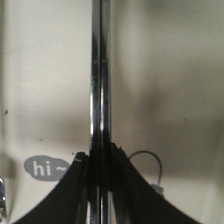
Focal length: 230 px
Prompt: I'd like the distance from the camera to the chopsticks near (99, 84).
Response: Approx. 12.3 centimeters

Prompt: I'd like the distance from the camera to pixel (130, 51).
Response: Approx. 13.4 centimeters

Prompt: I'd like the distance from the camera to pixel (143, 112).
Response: Approx. 14.3 centimeters

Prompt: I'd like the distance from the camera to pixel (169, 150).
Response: Approx. 14.8 centimeters

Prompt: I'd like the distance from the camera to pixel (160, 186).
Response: Approx. 15.4 centimeters

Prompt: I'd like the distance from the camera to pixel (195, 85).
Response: Approx. 13.9 centimeters

